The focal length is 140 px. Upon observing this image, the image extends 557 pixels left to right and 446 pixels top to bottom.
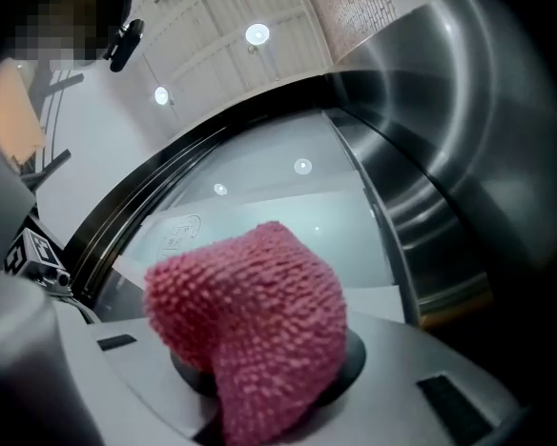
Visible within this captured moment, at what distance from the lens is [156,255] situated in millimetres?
235

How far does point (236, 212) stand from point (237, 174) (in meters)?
0.174

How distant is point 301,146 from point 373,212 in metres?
0.277

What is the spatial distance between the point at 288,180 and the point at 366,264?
0.182 meters

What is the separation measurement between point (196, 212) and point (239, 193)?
0.363 feet

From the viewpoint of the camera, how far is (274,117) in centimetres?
93.3

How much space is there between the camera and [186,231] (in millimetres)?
250

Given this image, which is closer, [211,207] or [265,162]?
[211,207]

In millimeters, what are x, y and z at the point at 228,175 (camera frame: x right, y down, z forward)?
(-137, -131, 372)

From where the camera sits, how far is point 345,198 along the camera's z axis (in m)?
0.162

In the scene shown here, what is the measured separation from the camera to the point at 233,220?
21.4 centimetres

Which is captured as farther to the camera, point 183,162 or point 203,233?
point 183,162

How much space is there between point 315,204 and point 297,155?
0.184 m

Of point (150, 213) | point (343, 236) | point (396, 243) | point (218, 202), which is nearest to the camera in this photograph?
point (396, 243)

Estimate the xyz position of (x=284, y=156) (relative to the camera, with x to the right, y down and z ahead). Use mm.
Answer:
(15, -159, 327)

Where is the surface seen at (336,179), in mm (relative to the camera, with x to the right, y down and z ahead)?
(82, -61, 192)

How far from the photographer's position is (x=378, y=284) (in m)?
0.090

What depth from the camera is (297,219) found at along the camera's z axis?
16.7 cm

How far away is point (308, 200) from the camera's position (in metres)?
0.183

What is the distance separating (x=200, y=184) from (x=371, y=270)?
1.601ft

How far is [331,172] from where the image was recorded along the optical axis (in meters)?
0.215

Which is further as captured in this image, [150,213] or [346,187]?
[150,213]

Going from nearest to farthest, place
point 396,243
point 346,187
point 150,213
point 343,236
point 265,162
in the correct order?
point 396,243 < point 343,236 < point 346,187 < point 265,162 < point 150,213
